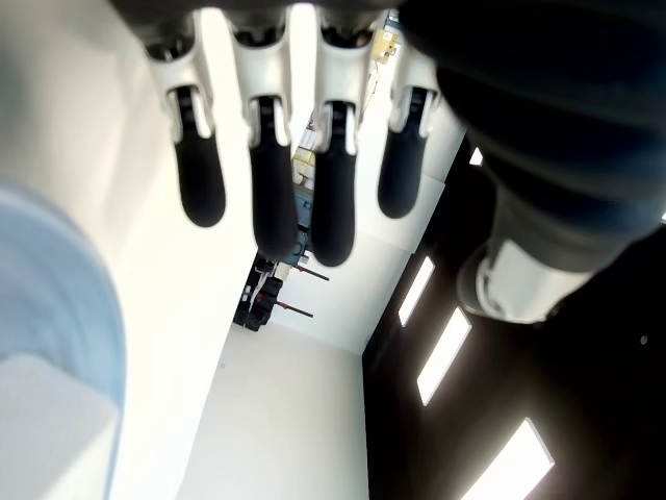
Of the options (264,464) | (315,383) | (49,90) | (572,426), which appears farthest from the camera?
(315,383)

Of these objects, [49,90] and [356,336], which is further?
[356,336]

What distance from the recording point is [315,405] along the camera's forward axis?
11.895 feet

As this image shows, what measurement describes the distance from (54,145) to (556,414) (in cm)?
267.9

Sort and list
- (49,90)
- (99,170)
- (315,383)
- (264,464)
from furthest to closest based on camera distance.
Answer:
(315,383)
(264,464)
(99,170)
(49,90)

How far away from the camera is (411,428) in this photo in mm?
3309

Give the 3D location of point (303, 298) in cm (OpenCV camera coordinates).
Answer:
(-28.6, 40.3, 439.7)

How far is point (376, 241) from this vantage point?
4.29m

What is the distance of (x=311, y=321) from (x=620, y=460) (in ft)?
11.10

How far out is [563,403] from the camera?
2.16m

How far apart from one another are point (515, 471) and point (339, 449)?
1.72m

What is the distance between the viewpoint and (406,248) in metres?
4.37

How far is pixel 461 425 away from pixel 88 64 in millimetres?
3187

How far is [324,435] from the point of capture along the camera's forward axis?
336.2cm

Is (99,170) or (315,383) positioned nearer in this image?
(99,170)

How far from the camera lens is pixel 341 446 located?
3.36 m

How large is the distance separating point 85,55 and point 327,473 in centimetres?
339.1

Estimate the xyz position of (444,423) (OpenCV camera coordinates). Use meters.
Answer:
(0.839, 1.223, 2.973)

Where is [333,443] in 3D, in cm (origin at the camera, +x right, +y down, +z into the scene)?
(1.5, 152.4, 335.5)

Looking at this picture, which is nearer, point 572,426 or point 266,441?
point 572,426

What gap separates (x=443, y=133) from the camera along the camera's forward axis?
13.617ft

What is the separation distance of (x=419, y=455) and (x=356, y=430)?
735mm

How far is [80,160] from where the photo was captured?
0.313ft
